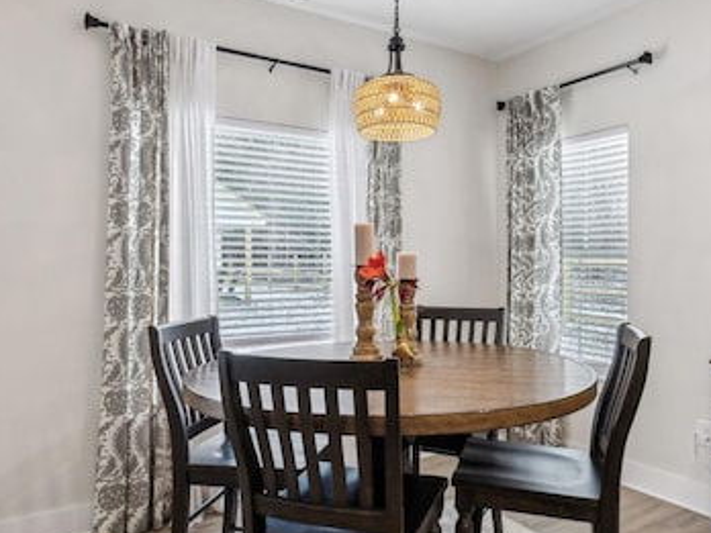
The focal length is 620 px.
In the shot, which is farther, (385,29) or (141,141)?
(385,29)

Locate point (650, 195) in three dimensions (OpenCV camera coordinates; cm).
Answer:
(161, -39, 334)

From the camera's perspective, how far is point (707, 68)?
3065 mm

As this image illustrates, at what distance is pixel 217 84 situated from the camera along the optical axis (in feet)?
10.8

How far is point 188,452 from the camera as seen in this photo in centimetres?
208

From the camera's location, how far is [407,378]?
1.93 meters

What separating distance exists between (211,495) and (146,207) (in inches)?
56.7

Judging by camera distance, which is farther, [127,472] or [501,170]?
[501,170]

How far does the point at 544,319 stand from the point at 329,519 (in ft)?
8.75

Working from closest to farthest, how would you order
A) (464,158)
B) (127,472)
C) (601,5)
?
(127,472) < (601,5) < (464,158)

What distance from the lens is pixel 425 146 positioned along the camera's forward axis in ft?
13.1

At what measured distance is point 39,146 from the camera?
2842mm

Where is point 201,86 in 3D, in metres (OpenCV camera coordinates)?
(-0.75, -0.88, 3.14)

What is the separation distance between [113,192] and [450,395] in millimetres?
1951

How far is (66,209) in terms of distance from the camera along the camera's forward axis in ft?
9.49

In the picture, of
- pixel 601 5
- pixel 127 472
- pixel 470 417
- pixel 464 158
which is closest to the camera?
pixel 470 417

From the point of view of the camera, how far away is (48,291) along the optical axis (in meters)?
2.85

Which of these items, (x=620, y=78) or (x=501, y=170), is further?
(x=501, y=170)

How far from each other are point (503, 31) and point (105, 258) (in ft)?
8.79

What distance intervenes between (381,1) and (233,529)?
2.76 meters

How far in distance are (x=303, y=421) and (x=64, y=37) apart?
2351 millimetres

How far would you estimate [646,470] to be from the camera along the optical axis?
3.31m

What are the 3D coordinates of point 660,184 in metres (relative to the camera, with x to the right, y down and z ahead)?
(1.64, -0.43, 3.28)
